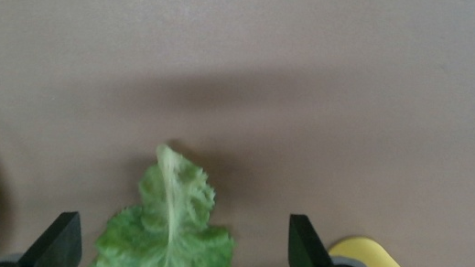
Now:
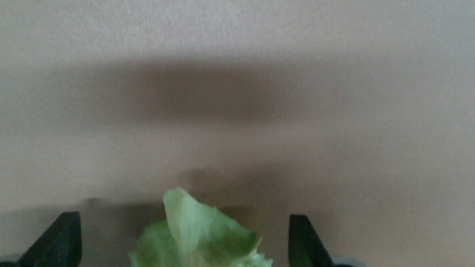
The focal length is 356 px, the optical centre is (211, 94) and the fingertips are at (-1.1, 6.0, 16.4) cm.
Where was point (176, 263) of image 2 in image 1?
[162, 186]
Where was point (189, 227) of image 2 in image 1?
[168, 165]
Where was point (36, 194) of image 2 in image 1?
[87, 151]
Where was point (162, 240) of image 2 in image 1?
[155, 173]
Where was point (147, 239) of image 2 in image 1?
[147, 174]
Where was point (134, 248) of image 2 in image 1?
[140, 179]
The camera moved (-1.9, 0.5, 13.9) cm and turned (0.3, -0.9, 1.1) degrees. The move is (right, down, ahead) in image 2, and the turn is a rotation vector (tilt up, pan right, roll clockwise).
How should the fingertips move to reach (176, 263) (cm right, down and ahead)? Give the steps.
In image 1: (162, 186)
Lens distortion: small
With the camera's turn undone = (162, 186) rotated by (-0.3, 0.9, -1.1) degrees = (169, 189)
Disparity in y = 189 - 263 = -74 px
Pixels from centre = 189 - 94 = 95 px
Depth = (focal length * move down - pixels from centre * move ahead) / disparity = (356 * 0.5 - 95 * 13.9) / (-74) = (178 - 1320.5) / (-74) = -1142.5 / (-74) = 15.4 cm
Right of the camera = (x - centre x) * depth / focal length = (176 - 211) * 15.4 / 356 = -1.5 cm
Down from the camera = (y - centre y) * depth / focal length = (263 - 94) * 15.4 / 356 = 7.3 cm
Offset = (right, down, depth) - fingertips = (-1.5, 7.3, 15.4) - (-1.1, 6.0, 16.4) = (-0.4, 1.3, -1.0) cm
Between the fingers? maybe
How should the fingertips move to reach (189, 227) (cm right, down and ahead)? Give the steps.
In image 1: (168, 165)
Lens distortion: small
With the camera's turn undone = (168, 165) rotated by (-0.3, 0.9, -1.1) degrees = (175, 168)
Disparity in y = 168 - 227 = -59 px
Pixels from centre = 168 - 94 = 74 px
Depth = (focal length * move down - pixels from centre * move ahead) / disparity = (356 * 0.5 - 74 * 13.9) / (-59) = (178 - 1028.6) / (-59) = -850.6 / (-59) = 14.4 cm
Right of the camera = (x - centre x) * depth / focal length = (189 - 211) * 14.4 / 356 = -0.9 cm
Down from the camera = (y - centre y) * depth / focal length = (227 - 94) * 14.4 / 356 = 5.4 cm
Offset = (right, down, depth) - fingertips = (-0.9, 5.4, 14.4) - (-1.1, 6.0, 16.4) = (0.2, -0.6, -2.0) cm
Between the fingers? yes
